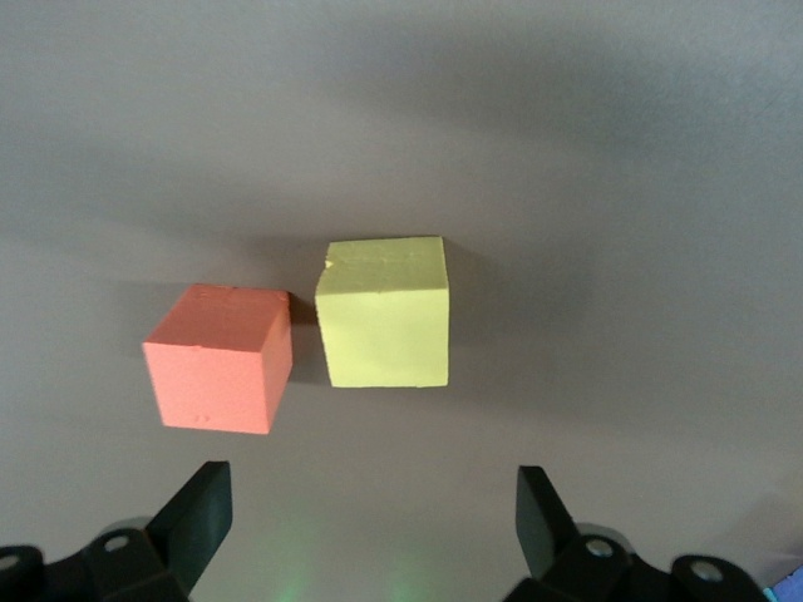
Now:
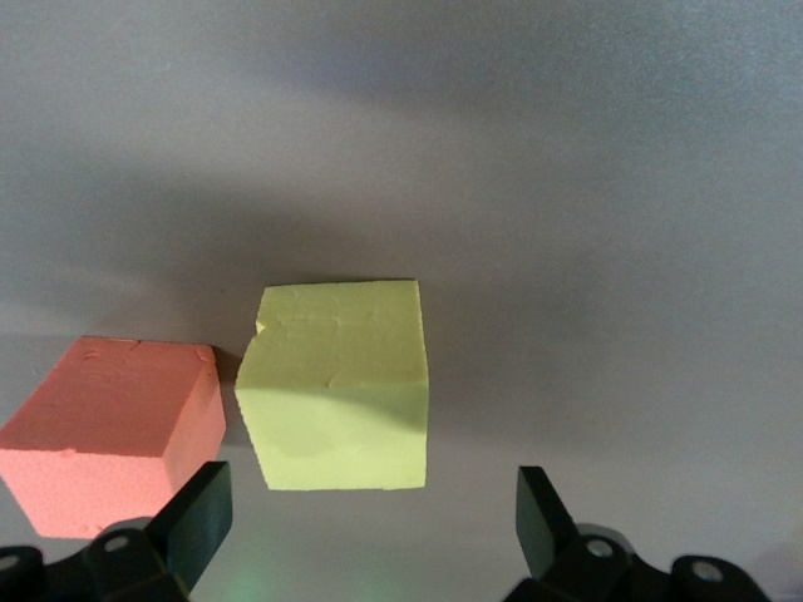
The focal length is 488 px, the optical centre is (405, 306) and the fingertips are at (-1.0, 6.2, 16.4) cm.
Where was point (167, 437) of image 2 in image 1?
[262, 341]
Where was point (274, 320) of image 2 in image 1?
[338, 260]
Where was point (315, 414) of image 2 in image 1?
[370, 314]
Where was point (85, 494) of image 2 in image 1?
[203, 385]
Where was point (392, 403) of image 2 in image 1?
[423, 306]
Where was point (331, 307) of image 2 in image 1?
[379, 252]
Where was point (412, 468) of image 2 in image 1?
[437, 366]
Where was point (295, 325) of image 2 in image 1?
[354, 262]
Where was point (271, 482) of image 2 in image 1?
[334, 379]
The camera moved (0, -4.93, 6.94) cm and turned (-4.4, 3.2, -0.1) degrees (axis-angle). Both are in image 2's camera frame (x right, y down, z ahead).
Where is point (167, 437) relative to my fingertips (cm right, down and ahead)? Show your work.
Match in image 1: (262, 341)
Lens distortion: small
Corrected for the turn = (262, 341) rotated by (4.4, -3.2, 0.1) degrees = (232, 303)
Disparity in y = 303 − 437 = -134 px
Pixels from centre = 303 − 306 = -3 px
Depth = (focal length × move down − pixels from centre × move ahead) ÷ disparity = (488 × (-4.93) − (-3) × 6.94) ÷ (-134) = (-2405.84 − (-20.82)) ÷ (-134) = -2385.02 ÷ (-134) = 17.8 cm
Right of the camera = (x − centre x) × depth ÷ focal length = (167 − 405) × 17.8 ÷ 488 = -8.7 cm
Down from the camera = (y − centre y) × depth ÷ focal length = (437 − 306) × 17.8 ÷ 488 = 4.8 cm
From the fingertips = (right, down, depth) − fingertips = (-8.7, 4.8, 17.8) − (-1.0, 6.2, 16.4) = (-7.7, -1.4, 1.4) cm
Would closing now pinch that exact spot? no
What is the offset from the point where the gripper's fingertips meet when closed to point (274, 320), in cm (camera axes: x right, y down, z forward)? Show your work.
Match in image 1: (338, 260)
Lens distortion: small
Corrected for the turn = (338, 260) rotated by (4.4, -3.2, 0.1) degrees = (309, 221)
Disparity in y = 221 − 320 = -99 px
Pixels from centre = 221 − 306 = -85 px
Depth = (focal length × move down − pixels from centre × move ahead) ÷ disparity = (488 × (-4.93) − (-85) × 6.94) ÷ (-99) = (-2405.84 − (-589.9)) ÷ (-99) = -1815.94 ÷ (-99) = 18.3 cm
Right of the camera = (x − centre x) × depth ÷ focal length = (274 − 405) × 18.3 ÷ 488 = -4.9 cm
Down from the camera = (y − centre y) × depth ÷ focal length = (320 − 306) × 18.3 ÷ 488 = 0.5 cm
From the fingertips = (right, down, depth) − fingertips = (-4.9, 0.5, 18.3) − (-1.0, 6.2, 16.4) = (-3.9, -5.7, 1.9) cm
Would closing now pinch that exact spot? no
